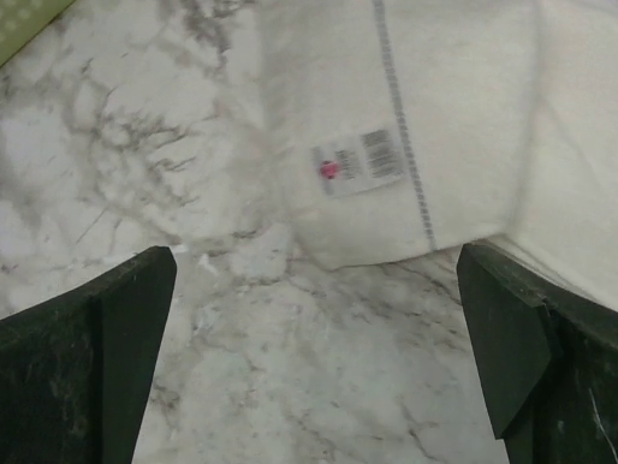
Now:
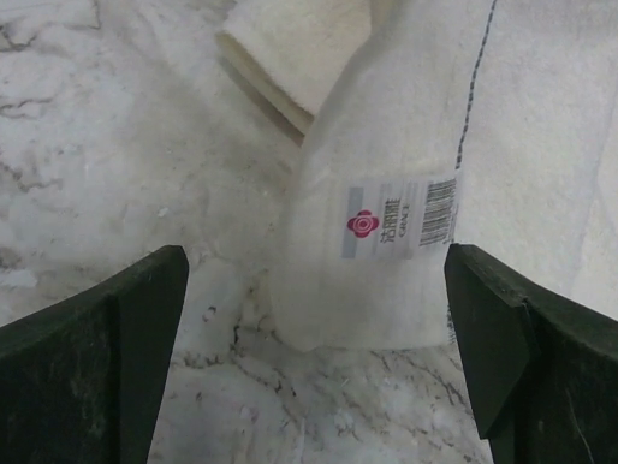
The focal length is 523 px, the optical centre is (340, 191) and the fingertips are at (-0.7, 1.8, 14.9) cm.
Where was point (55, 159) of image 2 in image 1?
[196, 186]
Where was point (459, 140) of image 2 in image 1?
[395, 107]
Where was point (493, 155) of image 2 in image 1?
[429, 112]
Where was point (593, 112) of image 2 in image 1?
[511, 61]
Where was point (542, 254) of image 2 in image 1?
[486, 171]
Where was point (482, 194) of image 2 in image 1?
[428, 140]
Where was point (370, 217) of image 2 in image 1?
[331, 164]
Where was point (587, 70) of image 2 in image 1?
[496, 34]
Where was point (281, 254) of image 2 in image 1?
[283, 198]
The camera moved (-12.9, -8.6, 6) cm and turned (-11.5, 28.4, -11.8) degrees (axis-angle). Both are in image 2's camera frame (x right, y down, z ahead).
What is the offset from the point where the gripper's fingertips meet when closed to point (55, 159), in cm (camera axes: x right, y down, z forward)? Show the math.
Same point in image 1: (196, 186)
Lens distortion: small
Corrected for the turn = (196, 186) rotated by (11.5, -28.4, 11.8) degrees = (-153, -18)
Parallax in x = -153 − 55 = -208 px
Pixels from centre = -153 − 340 = -493 px
Depth = (focal length × move right − pixels from centre × move ahead) ÷ parallax = (523 × (-12.9) − (-493) × 6) ÷ (-208) = (-6746.7 − (-2958)) ÷ (-208) = -3788.7 ÷ (-208) = 18.2 cm
Right of the camera = (x − centre x) × depth ÷ focal length = (55 − 340) × 18.2 ÷ 523 = -9.9 cm
Down from the camera = (y − centre y) × depth ÷ focal length = (159 − 191) × 18.2 ÷ 523 = -1.1 cm
Offset = (right, down, depth) − fingertips = (-9.9, -1.1, 18.2) − (-0.7, 1.8, 14.9) = (-9.2, -2.9, 3.3) cm
Between the fingers? no
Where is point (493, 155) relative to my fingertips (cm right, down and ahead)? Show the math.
Same point in image 1: (429, 112)
Lens distortion: small
Corrected for the turn = (429, 112) rotated by (11.5, -28.4, 11.8) degrees = (189, -13)
Parallax in x = 189 − 493 = -304 px
Pixels from centre = 189 − 340 = -151 px
Depth = (focal length × move right − pixels from centre × move ahead) ÷ parallax = (523 × (-12.9) − (-151) × 6) ÷ (-304) = (-6746.7 − (-906)) ÷ (-304) = -5840.7 ÷ (-304) = 19.2 cm
Right of the camera = (x − centre x) × depth ÷ focal length = (493 − 340) × 19.2 ÷ 523 = 5.6 cm
Down from the camera = (y − centre y) × depth ÷ focal length = (155 − 191) × 19.2 ÷ 523 = -1.3 cm
Offset = (right, down, depth) − fingertips = (5.6, -1.3, 19.2) − (-0.7, 1.8, 14.9) = (6.3, -3.1, 4.3) cm
Between the fingers? no
